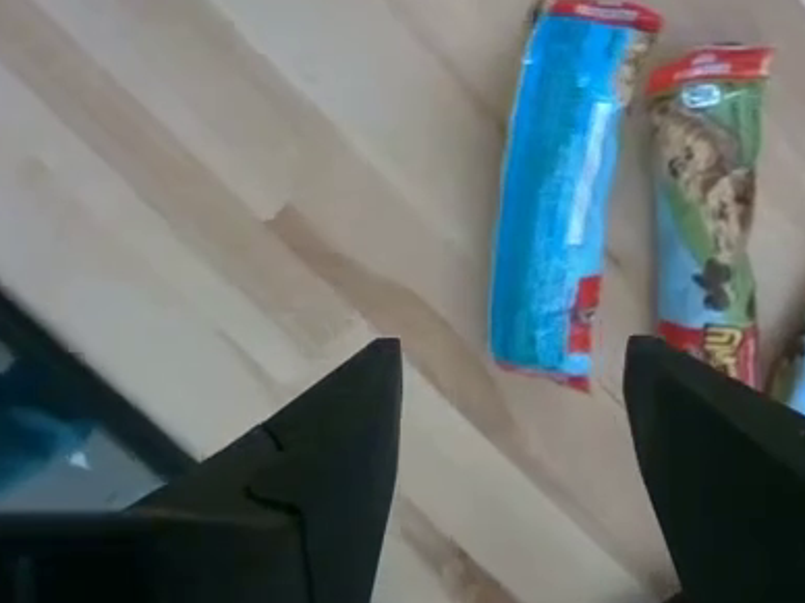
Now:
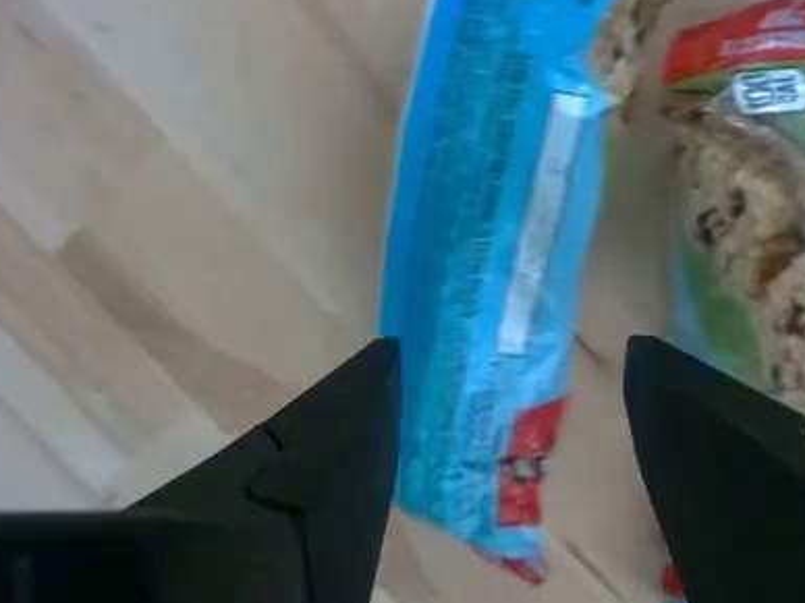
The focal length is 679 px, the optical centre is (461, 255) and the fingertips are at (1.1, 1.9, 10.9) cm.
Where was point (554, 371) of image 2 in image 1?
[597, 255]
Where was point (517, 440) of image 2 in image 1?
[579, 297]
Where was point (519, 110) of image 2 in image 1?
[581, 108]
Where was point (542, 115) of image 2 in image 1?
[592, 109]
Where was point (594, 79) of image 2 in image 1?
[613, 94]
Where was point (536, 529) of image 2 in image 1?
[589, 356]
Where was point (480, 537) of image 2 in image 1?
[557, 363]
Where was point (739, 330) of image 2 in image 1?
[694, 219]
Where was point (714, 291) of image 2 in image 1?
[680, 200]
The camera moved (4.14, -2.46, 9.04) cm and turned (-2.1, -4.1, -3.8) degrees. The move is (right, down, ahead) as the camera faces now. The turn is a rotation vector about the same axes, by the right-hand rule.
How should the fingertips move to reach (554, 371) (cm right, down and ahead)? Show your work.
Same point in image 1: (597, 255)
Lens distortion: small
With the camera's turn undone = (597, 255) rotated by (2.1, 4.1, 3.8) degrees = (649, 241)
Shift in y = 241 - 371 = -130 px
Pixels from centre = 241 - 255 = -14 px
Depth = (focal length · move down - pixels from centre · move ahead) / shift = (679 · (-2.46) - (-14) · 9.04) / (-130) = (-1670.34 - (-126.56)) / (-130) = -1543.78 / (-130) = 11.9 cm
Right of the camera = (x - centre x) · depth / focal length = (554 - 461) · 11.9 / 679 = 1.6 cm
Down from the camera = (y - centre y) · depth / focal length = (371 - 255) · 11.9 / 679 = 2.0 cm
Offset = (right, down, depth) - fingertips = (1.6, 2.0, 11.9) - (1.1, 1.9, 10.9) = (0.5, 0.1, 1.0) cm
Between the fingers? maybe
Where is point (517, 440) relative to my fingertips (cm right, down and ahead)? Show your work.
Same point in image 1: (579, 297)
Lens distortion: small
With the camera's turn undone = (579, 297) rotated by (2.1, 4.1, 3.8) degrees = (627, 282)
Shift in y = 282 - 440 = -158 px
Pixels from centre = 282 - 255 = 27 px
Depth = (focal length · move down - pixels from centre · move ahead) / shift = (679 · (-2.46) - 27 · 9.04) / (-158) = (-1670.34 - 244.08) / (-158) = -1914.42 / (-158) = 12.1 cm
Right of the camera = (x - centre x) · depth / focal length = (517 - 461) · 12.1 / 679 = 1.0 cm
Down from the camera = (y - centre y) · depth / focal length = (440 - 255) · 12.1 / 679 = 3.3 cm
Offset = (right, down, depth) - fingertips = (1.0, 3.3, 12.1) - (1.1, 1.9, 10.9) = (-0.1, 1.4, 1.2) cm
Between the fingers? maybe
